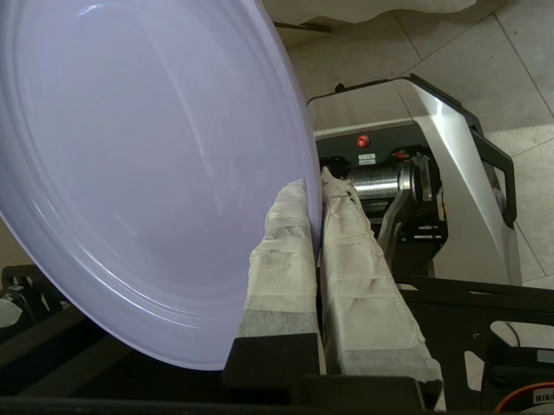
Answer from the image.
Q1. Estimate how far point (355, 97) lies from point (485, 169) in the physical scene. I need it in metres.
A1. 0.325

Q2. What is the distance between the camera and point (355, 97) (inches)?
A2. 33.4

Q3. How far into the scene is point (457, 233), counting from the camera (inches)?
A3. 32.0

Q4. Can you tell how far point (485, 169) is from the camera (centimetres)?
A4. 78.5

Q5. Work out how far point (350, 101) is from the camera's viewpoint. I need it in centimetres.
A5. 85.5

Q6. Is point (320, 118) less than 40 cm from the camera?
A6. No.

